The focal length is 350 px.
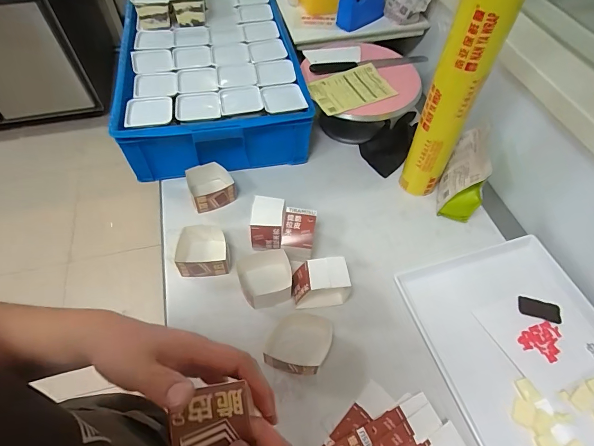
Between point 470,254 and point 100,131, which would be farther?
point 100,131

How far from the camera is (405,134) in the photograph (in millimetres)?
918

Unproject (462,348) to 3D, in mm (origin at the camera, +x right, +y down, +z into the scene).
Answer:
(292, 221, 623)

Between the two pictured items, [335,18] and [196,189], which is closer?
[196,189]

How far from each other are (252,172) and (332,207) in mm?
220

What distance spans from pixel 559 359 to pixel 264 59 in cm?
85.4

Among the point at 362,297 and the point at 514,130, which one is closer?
the point at 362,297

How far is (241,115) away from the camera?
0.742m

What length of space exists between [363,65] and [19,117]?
2.251 metres

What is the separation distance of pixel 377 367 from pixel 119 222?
6.064 ft

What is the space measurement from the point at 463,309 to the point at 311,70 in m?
0.621

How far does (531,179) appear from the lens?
30.81 inches

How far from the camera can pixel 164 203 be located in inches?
31.48

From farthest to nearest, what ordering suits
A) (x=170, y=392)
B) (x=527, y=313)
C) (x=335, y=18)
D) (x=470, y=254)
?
(x=335, y=18) > (x=470, y=254) > (x=527, y=313) > (x=170, y=392)

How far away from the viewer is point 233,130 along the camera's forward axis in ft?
2.364

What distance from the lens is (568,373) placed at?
1.957 ft

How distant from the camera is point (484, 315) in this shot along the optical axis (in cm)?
65.2

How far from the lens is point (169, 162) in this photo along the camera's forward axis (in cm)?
76.4

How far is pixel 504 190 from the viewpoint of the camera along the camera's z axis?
83.5cm

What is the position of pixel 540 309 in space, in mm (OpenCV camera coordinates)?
(452, 160, 659)

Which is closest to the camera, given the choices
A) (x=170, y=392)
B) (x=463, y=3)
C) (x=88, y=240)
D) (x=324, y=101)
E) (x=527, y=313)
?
(x=170, y=392)

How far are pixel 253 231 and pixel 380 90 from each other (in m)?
0.447

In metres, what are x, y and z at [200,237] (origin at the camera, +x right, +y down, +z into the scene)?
(-0.196, 0.030, 0.723)
